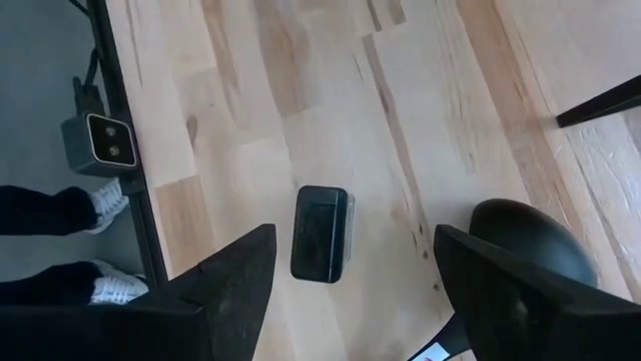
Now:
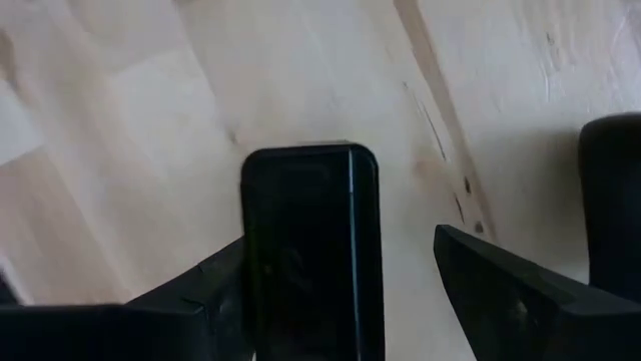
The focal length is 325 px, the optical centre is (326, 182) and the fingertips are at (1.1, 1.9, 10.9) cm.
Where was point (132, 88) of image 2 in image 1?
[250, 152]
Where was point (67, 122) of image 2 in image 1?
[213, 165]
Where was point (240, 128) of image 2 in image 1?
[300, 180]
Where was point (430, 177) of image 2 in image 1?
[399, 221]
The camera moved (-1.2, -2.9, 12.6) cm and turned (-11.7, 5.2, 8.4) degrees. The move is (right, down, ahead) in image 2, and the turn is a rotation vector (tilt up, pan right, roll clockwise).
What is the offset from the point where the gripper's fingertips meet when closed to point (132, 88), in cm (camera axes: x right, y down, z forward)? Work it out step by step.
In image 1: (250, 152)
Lens distortion: small
Without the rotation = (250, 152) rotated by (11.7, -5.2, -8.4) degrees = (206, 96)
Disparity in x = 206 - 132 = 74 px
Pixels from centre = 206 - 326 = -120 px
Depth = (focal length * move right - pixels from centre * move ahead) / disparity = (325 * (-1.2) - (-120) * 12.6) / 74 = (-390 - (-1512)) / 74 = 1122 / 74 = 15.2 cm
Right of the camera = (x - centre x) * depth / focal length = (132 - 326) * 15.2 / 325 = -9.1 cm
Down from the camera = (y - centre y) * depth / focal length = (88 - 182) * 15.2 / 325 = -4.4 cm
From the fingertips = (right, down, depth) - fingertips = (-9.1, -4.4, 15.2) - (1.1, 1.9, 10.9) = (-10.2, -6.3, 4.3) cm
Between the fingers? no
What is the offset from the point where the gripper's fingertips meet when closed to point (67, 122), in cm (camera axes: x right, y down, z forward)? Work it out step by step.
In image 1: (213, 165)
Lens distortion: small
Without the rotation = (213, 165) rotated by (11.7, -5.2, -8.4) degrees = (169, 115)
Disparity in x = 169 - 67 = 102 px
Pixels from centre = 169 - 326 = -157 px
Depth = (focal length * move right - pixels from centre * move ahead) / disparity = (325 * (-1.2) - (-157) * 12.6) / 102 = (-390 - (-1978.2)) / 102 = 1588.2 / 102 = 15.6 cm
Right of the camera ~ -12.6 cm
Down from the camera ~ -2.9 cm
From the fingertips = (right, down, depth) - fingertips = (-12.6, -2.9, 15.6) - (1.1, 1.9, 10.9) = (-13.7, -4.8, 4.7) cm
Between the fingers? no
